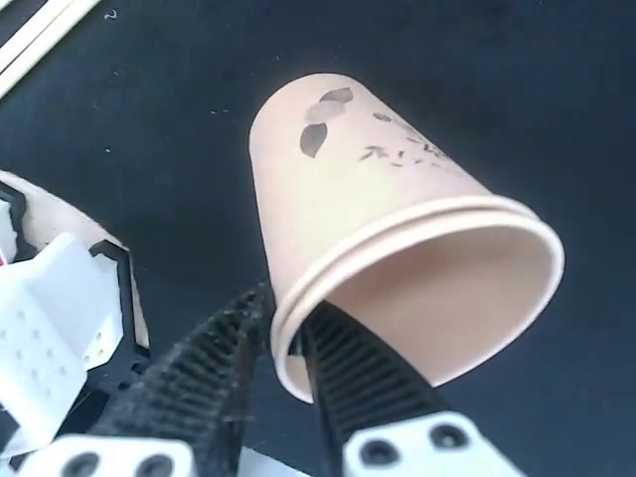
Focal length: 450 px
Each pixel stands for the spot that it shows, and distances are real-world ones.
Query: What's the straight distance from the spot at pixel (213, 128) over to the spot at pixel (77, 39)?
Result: I'd say 6 centimeters.
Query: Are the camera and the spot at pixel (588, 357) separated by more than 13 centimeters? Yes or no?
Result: yes
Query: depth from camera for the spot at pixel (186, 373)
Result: That's 10 centimeters.
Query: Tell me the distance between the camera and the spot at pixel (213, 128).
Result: It's about 20 centimeters away.
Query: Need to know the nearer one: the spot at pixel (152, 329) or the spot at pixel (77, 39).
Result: That would be the spot at pixel (77, 39).
